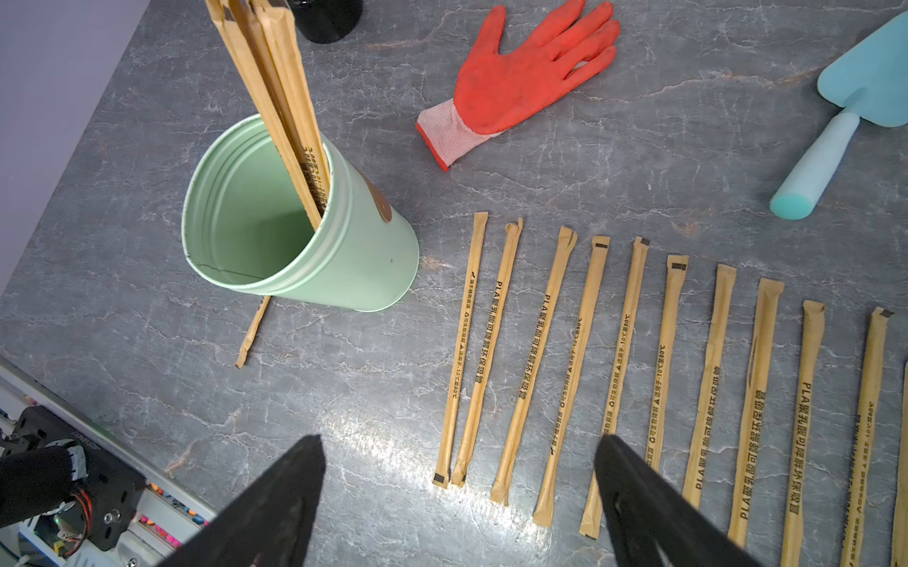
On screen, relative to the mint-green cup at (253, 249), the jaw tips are lower.
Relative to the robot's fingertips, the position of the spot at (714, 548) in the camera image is lower.
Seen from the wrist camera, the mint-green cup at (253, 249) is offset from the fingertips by 14.5 cm to the left.
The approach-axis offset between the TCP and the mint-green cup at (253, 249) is 14.6 cm.
